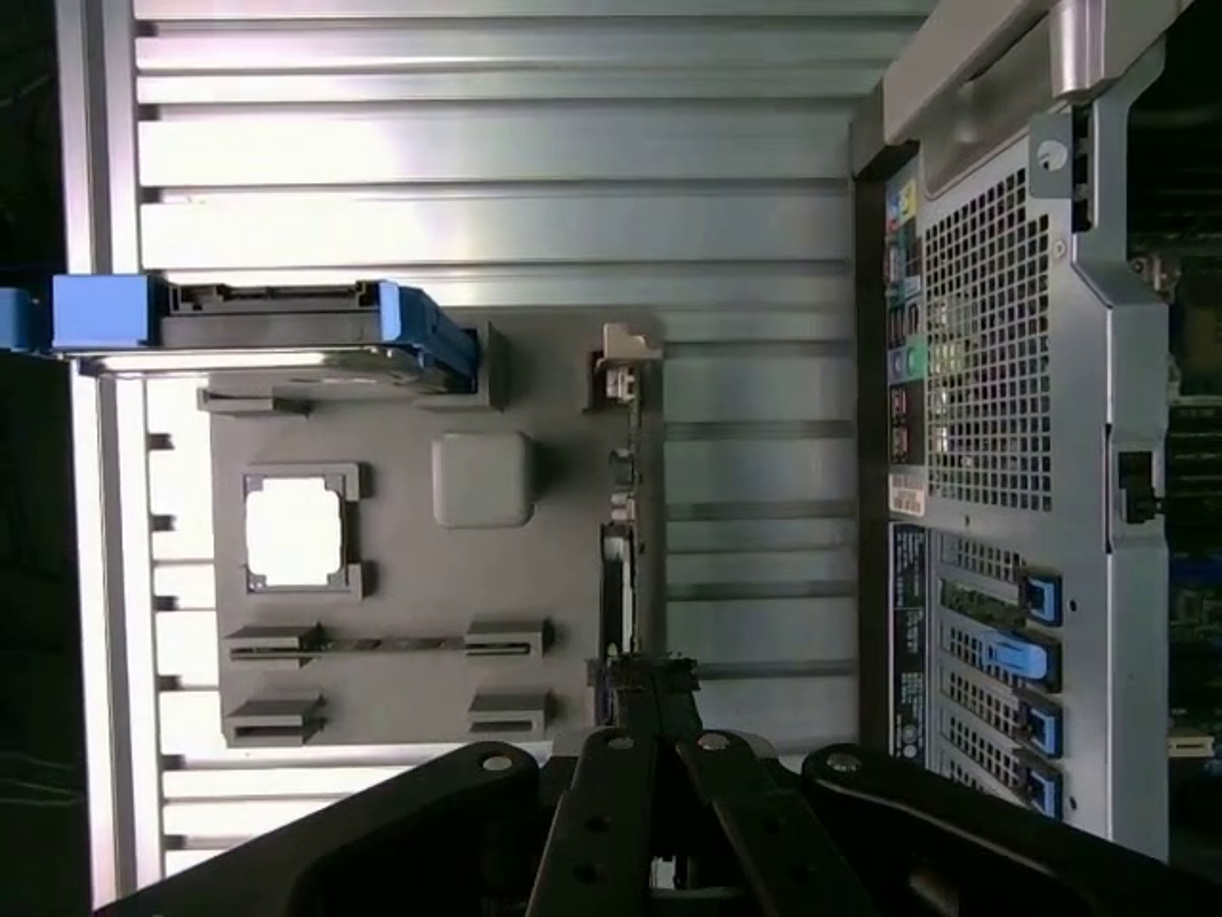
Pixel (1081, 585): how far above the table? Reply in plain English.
Measured up from the table, pixel (1081, 585) is at 6in.
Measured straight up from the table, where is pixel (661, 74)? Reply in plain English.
Measured up from the table, pixel (661, 74) is at 0in.
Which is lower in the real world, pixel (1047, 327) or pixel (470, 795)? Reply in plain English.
Of pixel (1047, 327) and pixel (470, 795), pixel (1047, 327) is lower.
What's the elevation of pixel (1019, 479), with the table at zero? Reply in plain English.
Pixel (1019, 479) is 5in above the table.
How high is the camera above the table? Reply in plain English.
The lens's height over the table is 15in.
